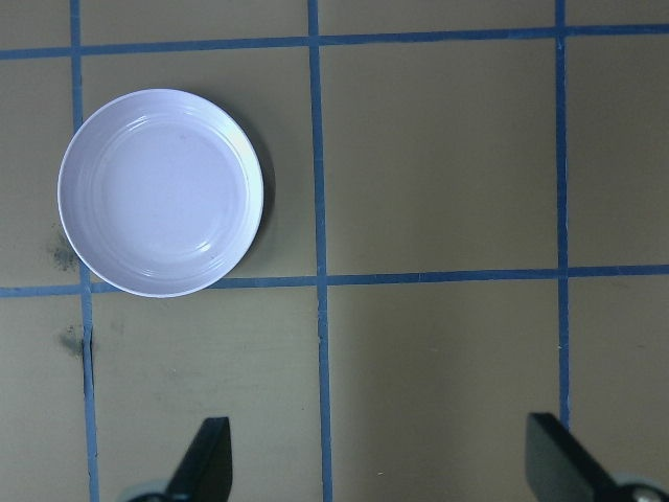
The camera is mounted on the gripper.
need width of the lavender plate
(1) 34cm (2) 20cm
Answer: (2)
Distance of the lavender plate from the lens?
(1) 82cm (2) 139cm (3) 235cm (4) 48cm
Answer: (4)
